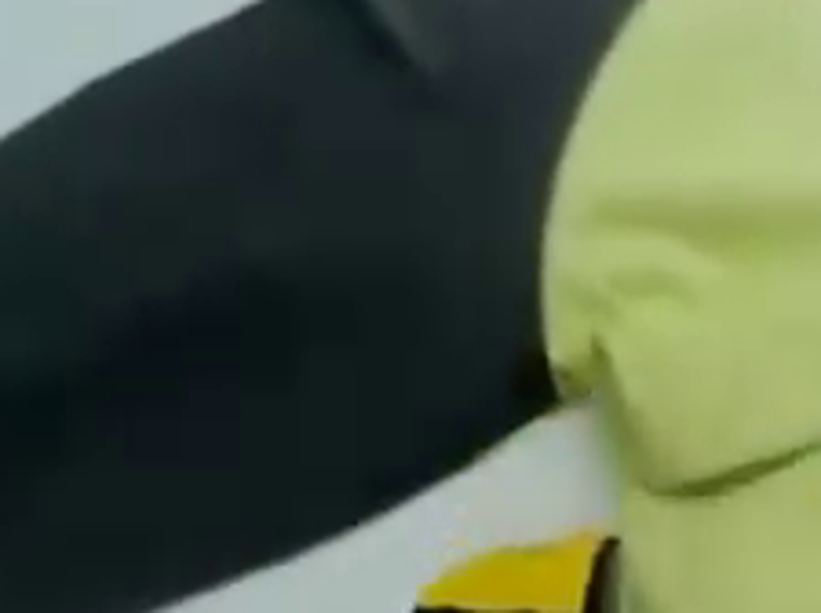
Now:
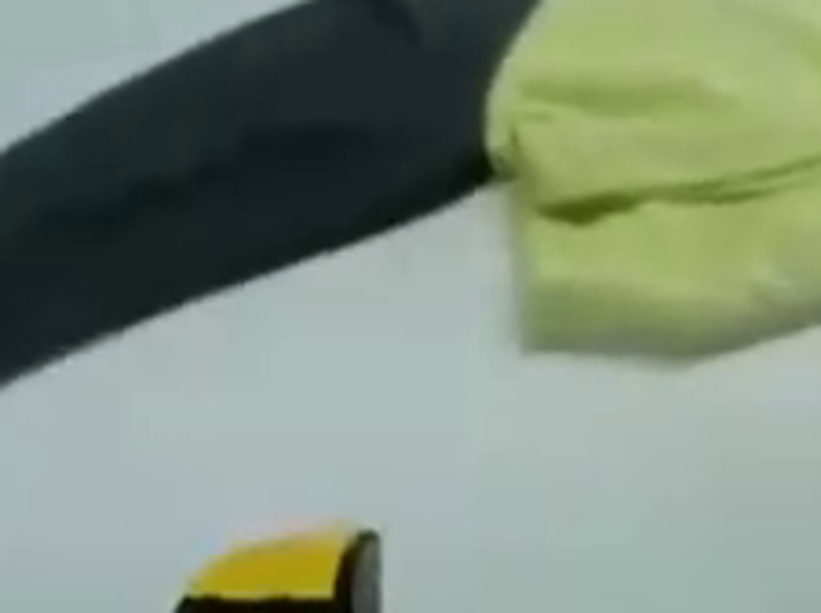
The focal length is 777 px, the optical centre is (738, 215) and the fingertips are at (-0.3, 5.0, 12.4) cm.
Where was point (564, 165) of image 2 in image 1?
[675, 370]
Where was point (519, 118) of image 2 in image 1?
[599, 274]
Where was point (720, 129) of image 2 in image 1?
out of view
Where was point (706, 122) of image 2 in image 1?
out of view
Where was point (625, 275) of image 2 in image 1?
[772, 583]
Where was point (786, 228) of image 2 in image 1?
out of view
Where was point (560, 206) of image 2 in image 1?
[675, 469]
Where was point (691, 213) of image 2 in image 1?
out of view
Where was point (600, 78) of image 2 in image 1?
[720, 177]
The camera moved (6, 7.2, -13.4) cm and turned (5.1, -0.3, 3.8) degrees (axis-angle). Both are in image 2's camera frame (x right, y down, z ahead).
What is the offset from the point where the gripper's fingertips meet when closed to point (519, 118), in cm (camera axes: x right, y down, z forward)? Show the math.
Same point in image 1: (599, 274)
Lens distortion: small
Without the rotation = (599, 274) rotated by (-5.1, 0.3, -3.8) degrees = (608, 353)
Parallax in y = 353 - 118 = 235 px
Pixels from centre = 353 - 215 = 138 px
Depth = (focal length * move down - pixels from centre * move ahead) / parallax = (777 * 7.2 - 138 * (-13.4)) / 235 = (5594.4 - (-1849.2)) / 235 = 7443.6 / 235 = 31.7 cm
Right of the camera: about -9.2 cm
Down from the camera: about -4.1 cm
Offset = (right, down, depth) - fingertips = (-9.2, -4.1, 31.7) - (-0.3, 5.0, 12.4) = (-8.9, -9.1, 19.3) cm
Would the fingertips close on that exact spot? no
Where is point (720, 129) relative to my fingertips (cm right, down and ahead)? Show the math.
Same point in image 1: out of view, so can't triangulate
Estimated depth: about 34.1 cm
Right of the camera = (x - centre x) * depth / focal length = (720 - 738) * 34.1 / 777 = -0.8 cm
Down from the camera = (y - centre y) * depth / focal length = (129 - 215) * 34.1 / 777 = -3.8 cm
Offset = (right, down, depth) - fingertips = (-0.8, -3.8, 34.1) - (-0.3, 5.0, 12.4) = (-0.5, -8.8, 21.7) cm
Would the fingertips close on that exact spot? no
